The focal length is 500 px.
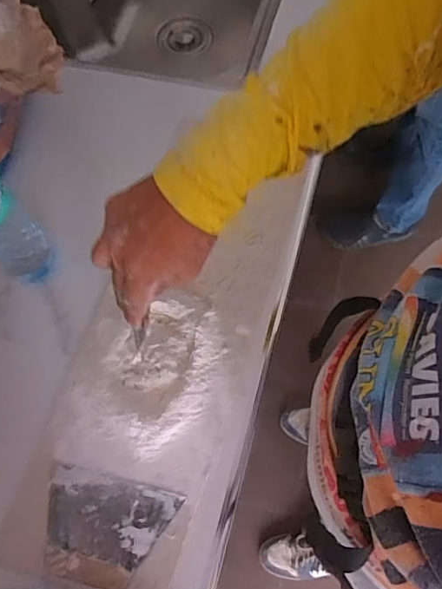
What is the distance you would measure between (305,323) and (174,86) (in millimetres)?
962

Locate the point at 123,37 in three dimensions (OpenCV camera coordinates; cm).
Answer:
(-19.7, -51.6, 111.3)

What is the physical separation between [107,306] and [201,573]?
1.014 ft

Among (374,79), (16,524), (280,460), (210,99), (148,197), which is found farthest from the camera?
(280,460)

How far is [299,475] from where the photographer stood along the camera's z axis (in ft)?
4.434

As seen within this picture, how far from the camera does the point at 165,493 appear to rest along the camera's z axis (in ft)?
1.624

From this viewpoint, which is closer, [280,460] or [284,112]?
[284,112]

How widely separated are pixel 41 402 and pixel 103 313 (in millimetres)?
121

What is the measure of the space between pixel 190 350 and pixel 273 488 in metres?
0.923

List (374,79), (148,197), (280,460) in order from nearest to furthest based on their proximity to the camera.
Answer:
(374,79) < (148,197) < (280,460)

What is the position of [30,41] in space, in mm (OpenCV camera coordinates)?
(-183, -240, 529)

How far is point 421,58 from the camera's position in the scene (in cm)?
34.5

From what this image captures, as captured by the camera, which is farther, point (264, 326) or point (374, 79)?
point (264, 326)

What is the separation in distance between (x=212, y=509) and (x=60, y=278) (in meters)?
0.320

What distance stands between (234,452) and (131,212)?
0.913 feet

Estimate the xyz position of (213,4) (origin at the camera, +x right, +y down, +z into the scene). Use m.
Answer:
(-0.015, -0.640, 1.225)

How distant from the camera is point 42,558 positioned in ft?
1.550

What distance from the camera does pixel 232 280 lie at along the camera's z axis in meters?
0.596

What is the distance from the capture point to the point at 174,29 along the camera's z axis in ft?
3.660

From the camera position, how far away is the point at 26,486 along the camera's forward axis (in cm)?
50.7

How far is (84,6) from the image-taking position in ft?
3.401

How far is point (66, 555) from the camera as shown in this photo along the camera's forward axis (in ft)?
1.550

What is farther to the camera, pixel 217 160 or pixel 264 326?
pixel 264 326
